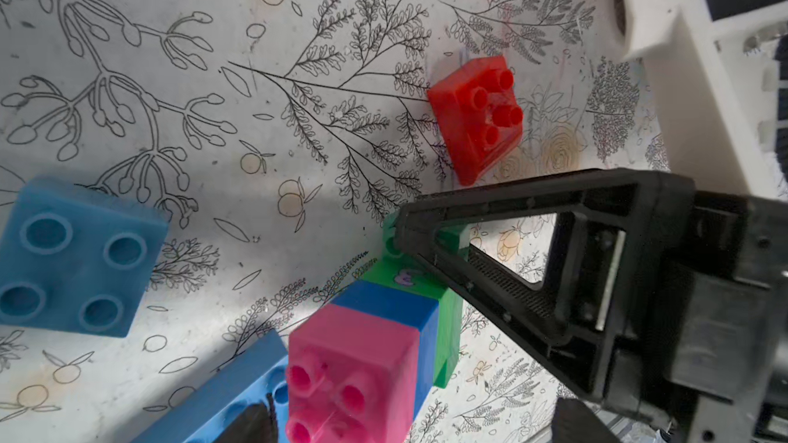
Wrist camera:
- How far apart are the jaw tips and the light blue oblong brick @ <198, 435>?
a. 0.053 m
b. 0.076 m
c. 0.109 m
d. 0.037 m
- b
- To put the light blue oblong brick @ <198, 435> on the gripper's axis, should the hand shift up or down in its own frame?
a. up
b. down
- b
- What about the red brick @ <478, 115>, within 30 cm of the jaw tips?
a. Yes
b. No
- a
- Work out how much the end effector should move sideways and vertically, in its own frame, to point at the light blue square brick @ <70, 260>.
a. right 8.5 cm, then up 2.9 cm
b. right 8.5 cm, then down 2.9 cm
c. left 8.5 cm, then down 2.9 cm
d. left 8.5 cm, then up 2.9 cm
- d
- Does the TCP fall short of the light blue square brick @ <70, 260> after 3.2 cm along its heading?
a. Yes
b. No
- b
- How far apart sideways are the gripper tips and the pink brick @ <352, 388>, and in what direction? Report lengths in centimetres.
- Left 1.4 cm
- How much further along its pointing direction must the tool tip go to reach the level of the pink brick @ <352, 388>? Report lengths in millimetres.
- 8 mm
